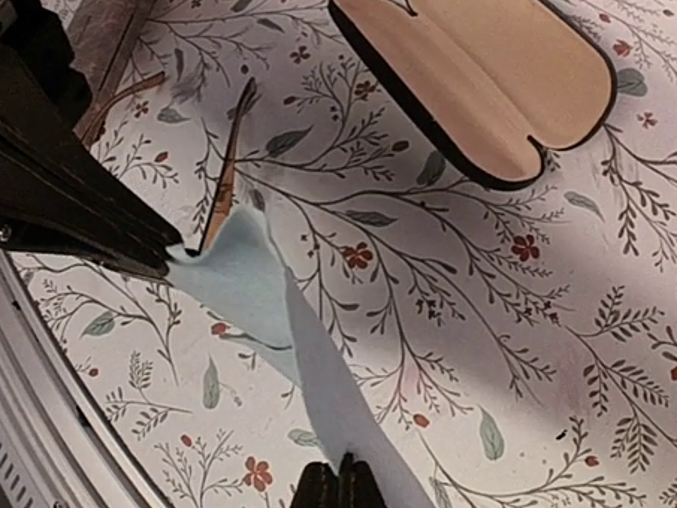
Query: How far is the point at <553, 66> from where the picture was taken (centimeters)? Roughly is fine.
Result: Its depth is about 23cm.
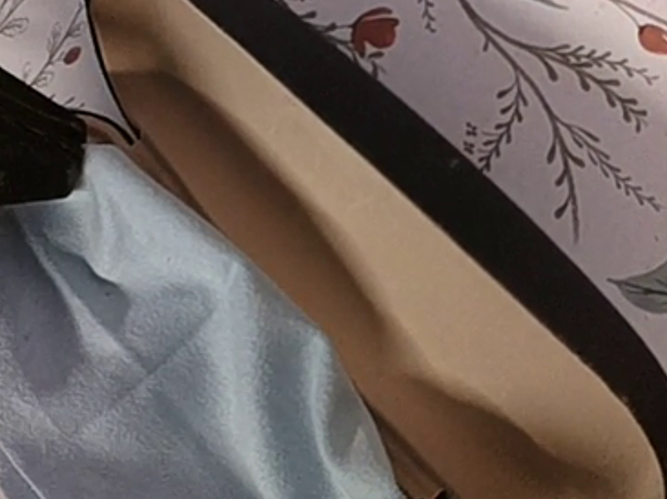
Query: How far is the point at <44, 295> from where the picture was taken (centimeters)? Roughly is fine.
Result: Its depth is about 12cm.
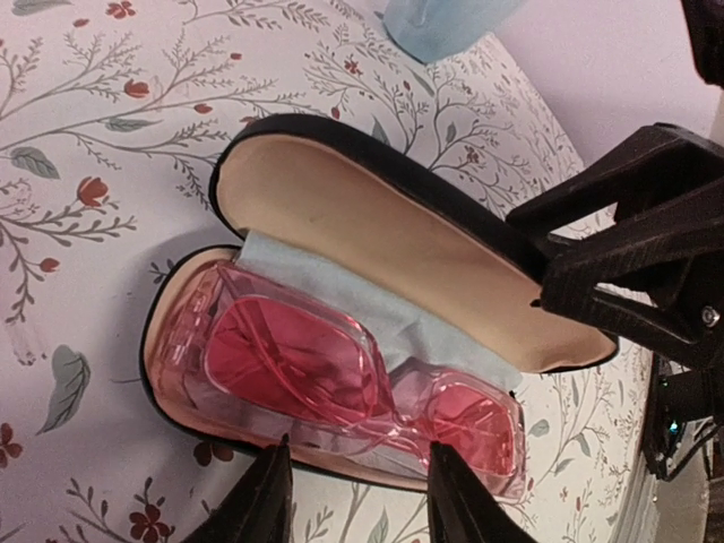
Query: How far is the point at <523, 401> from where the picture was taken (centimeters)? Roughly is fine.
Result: Its depth is about 20cm.
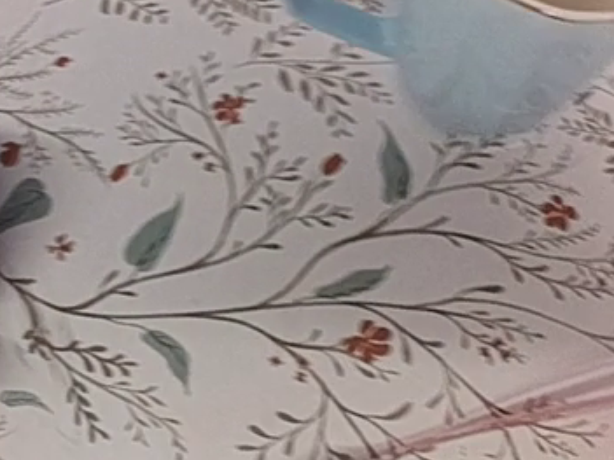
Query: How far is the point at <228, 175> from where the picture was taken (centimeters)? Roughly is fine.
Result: Its depth is about 23cm.
